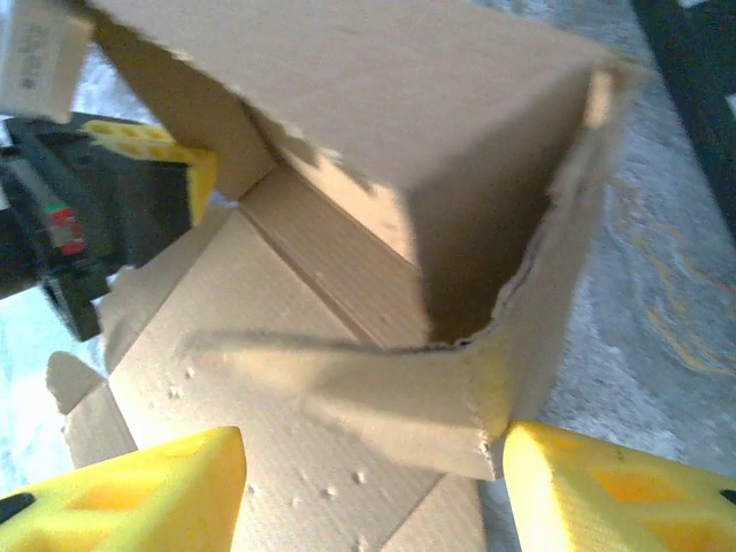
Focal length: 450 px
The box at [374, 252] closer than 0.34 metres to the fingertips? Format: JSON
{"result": true}

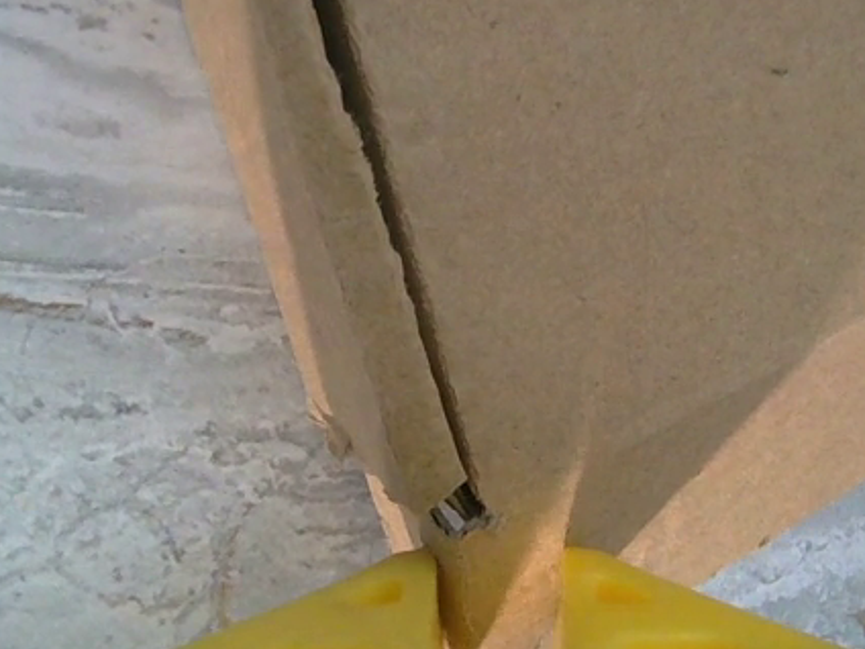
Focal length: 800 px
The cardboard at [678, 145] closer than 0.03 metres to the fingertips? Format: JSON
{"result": false}

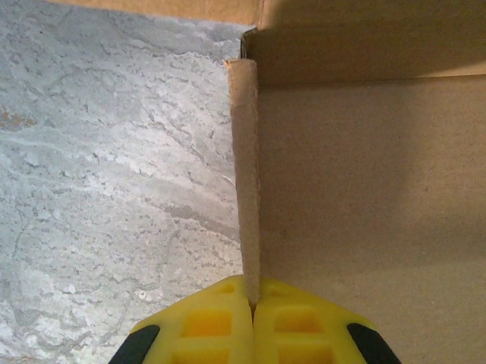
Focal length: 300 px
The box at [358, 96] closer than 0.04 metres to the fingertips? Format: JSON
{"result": false}

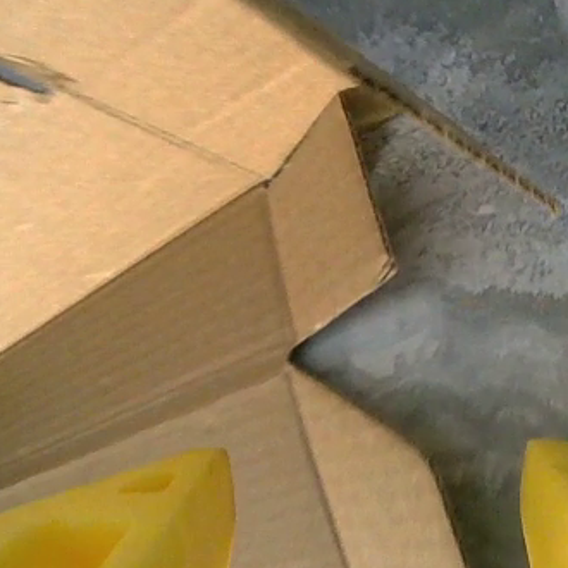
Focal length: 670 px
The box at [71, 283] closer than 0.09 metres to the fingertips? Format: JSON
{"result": false}

